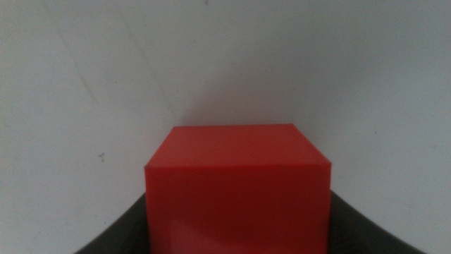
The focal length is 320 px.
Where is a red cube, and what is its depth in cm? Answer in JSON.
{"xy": [238, 177], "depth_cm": 9.0}
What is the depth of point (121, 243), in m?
0.079
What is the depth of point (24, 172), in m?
0.140
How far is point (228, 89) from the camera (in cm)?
13.8
